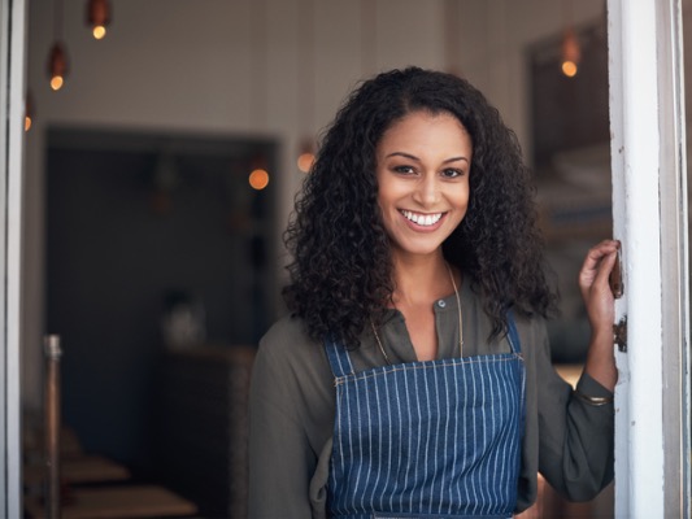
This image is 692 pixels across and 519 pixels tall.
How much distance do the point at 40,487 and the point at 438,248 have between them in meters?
2.16

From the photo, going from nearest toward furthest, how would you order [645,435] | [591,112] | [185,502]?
[645,435] < [185,502] < [591,112]

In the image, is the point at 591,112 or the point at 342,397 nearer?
the point at 342,397

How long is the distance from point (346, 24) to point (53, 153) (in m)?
2.16

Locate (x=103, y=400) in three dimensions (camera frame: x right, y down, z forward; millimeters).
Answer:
(-1577, 915, 6651)

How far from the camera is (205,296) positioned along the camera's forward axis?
272 inches

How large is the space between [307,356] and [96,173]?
5083 millimetres

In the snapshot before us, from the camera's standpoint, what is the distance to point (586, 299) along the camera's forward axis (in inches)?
76.1

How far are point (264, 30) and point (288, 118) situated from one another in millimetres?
607

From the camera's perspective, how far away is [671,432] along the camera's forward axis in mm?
1814

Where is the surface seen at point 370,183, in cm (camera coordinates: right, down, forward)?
(5, -14, 189)

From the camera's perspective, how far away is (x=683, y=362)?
182 centimetres

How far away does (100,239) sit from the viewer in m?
6.69

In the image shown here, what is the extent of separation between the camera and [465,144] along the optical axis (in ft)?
6.26

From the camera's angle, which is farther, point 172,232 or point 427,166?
point 172,232

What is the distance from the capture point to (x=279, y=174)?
6918 mm

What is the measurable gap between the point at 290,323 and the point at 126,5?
195 inches

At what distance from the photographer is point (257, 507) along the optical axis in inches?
73.2

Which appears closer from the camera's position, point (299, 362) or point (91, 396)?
point (299, 362)

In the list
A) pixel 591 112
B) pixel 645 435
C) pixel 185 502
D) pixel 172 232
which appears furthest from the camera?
pixel 172 232

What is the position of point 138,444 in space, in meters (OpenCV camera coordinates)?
(-1.36, 1.21, 6.70)

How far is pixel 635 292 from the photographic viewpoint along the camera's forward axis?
181cm

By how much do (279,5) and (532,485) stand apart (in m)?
5.37
